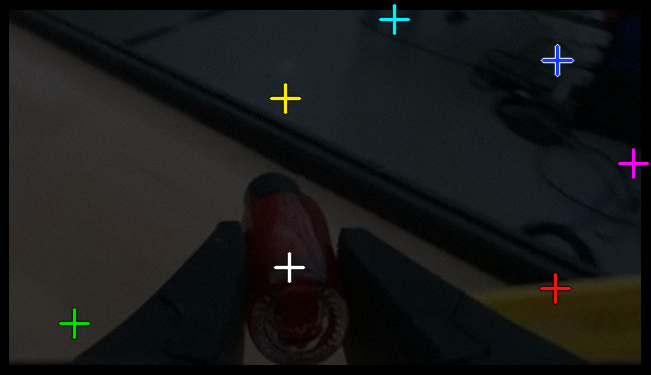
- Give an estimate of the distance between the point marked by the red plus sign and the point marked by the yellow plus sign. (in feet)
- Approximately 6.5 ft
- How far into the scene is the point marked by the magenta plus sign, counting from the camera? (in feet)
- Approximately 6.9 ft
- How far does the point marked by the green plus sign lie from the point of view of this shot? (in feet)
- Approximately 0.8 ft
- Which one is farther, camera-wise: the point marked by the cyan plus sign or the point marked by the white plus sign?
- The point marked by the cyan plus sign
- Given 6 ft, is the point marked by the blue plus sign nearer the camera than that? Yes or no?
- No
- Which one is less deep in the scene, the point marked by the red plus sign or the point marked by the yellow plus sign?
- The point marked by the red plus sign
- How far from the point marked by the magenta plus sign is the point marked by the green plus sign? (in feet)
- Approximately 7.2 ft
